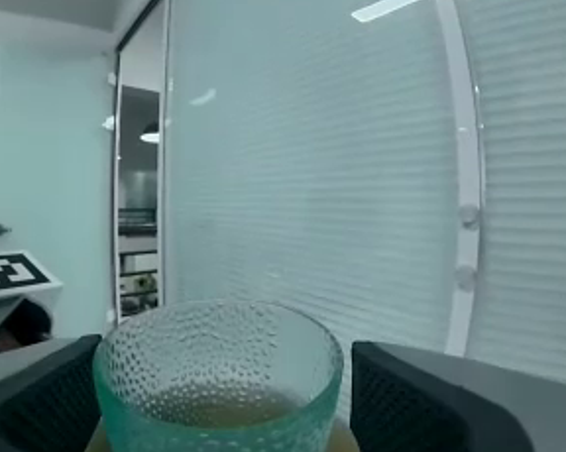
For this image, determine the depth of the surface at (10, 52). (Unit: cm) Round it.
Answer:
119 centimeters
Give the depth of the surface at (81, 325) relative to the camera. (Unit: cm) Round it.
Answer:
171 centimeters
what is distance of the surface at (189, 85) to the camera
(Unit: cm) Round it.
Answer:
101 centimeters
